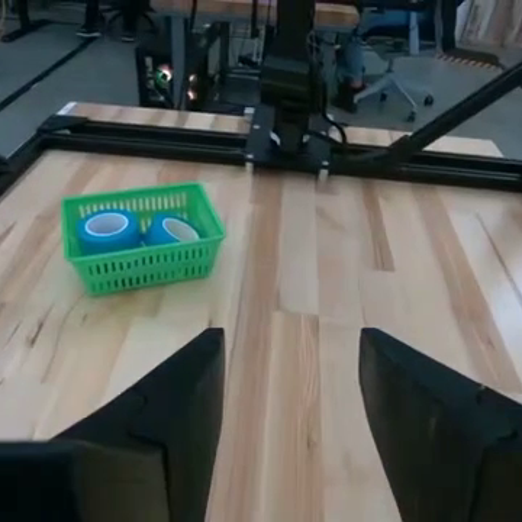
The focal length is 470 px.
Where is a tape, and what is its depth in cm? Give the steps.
Position in the image: (109, 231)
Edges: (77, 236), (137, 226)
Size in the image = √((137 - 77)² + (236 - 226)²) = 61 px
Actual size ≈ 5.8 cm
Distance = focal length × actual size / size in the image = 470 × 5.8 / 61 = 44.7 cm
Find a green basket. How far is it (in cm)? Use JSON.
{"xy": [141, 267], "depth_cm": 45.4}
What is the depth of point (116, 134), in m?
0.735
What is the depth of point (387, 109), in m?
3.200
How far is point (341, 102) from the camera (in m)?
3.242
